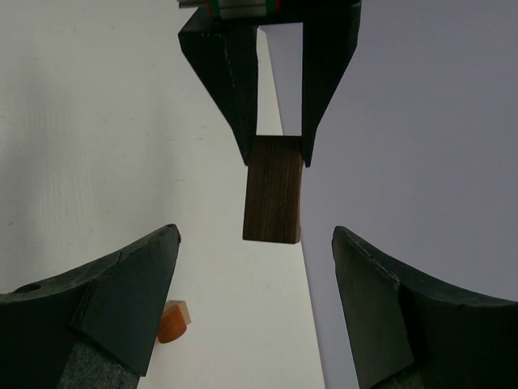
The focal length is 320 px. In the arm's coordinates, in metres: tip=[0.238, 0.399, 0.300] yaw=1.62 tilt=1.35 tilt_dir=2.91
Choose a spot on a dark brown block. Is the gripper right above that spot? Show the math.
Dark brown block: at (274, 195)
Where the gripper would land: (41, 269)
Offset right in the picture ≈ 0.022 m
Offset up in the picture ≈ 0.025 m
Picture right, in the arm's axes = (cos(yaw), sin(yaw)) = (cos(1.62), sin(1.62)) = (-0.049, 0.999)
Picture up, in the arm's axes = (-sin(yaw), cos(yaw)) = (-0.999, -0.049)
Move = offset right × picture right + offset up × picture up = 0.022 × (-0.049, 0.999) + 0.025 × (-0.999, -0.049) = (-0.026, 0.021) m
New position = tip + move = (0.238, 0.399) + (-0.026, 0.021) = (0.212, 0.420) m
Distance to move = √((-0.026)² + 0.021²) = 0.033 m
Lined up (within 0.02 m)? 0.033 ≥ 0.02, so no
